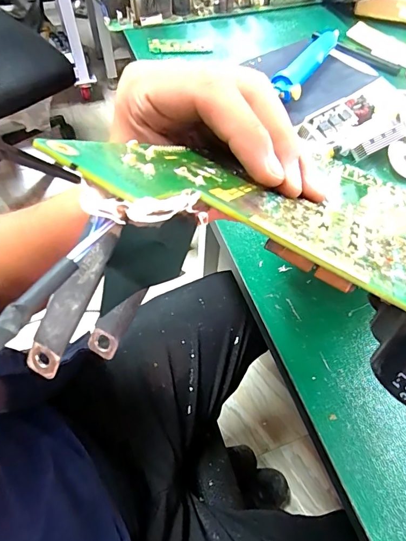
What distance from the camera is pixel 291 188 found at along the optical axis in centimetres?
15.4

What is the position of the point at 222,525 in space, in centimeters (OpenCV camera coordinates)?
(2.4, 30.4, 44.7)

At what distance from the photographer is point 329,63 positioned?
0.533 metres

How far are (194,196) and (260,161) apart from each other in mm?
45

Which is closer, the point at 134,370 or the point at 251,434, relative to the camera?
the point at 134,370

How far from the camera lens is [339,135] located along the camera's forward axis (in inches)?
17.46

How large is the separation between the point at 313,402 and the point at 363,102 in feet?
1.253

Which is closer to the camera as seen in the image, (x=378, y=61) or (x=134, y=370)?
(x=134, y=370)

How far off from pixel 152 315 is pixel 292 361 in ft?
0.950

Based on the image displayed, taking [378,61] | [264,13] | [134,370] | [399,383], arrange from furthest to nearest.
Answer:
[264,13]
[378,61]
[134,370]
[399,383]

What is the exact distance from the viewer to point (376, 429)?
0.277 metres

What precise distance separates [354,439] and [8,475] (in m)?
0.248

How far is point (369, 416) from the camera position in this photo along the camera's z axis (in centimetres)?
28.3

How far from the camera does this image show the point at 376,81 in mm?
495

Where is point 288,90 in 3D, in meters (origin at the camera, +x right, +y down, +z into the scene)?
(0.102, -0.211, 0.449)

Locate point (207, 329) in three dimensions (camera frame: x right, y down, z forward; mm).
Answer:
(7, 87, 558)

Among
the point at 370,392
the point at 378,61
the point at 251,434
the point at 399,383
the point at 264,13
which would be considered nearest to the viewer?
the point at 399,383

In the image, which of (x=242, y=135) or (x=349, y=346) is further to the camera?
(x=349, y=346)

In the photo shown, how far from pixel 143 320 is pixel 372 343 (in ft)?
1.071

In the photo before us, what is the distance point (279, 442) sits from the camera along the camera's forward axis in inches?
38.25

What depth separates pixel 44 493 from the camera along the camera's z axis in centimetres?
30.0

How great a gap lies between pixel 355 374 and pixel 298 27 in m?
0.586

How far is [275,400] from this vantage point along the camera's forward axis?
1047 mm
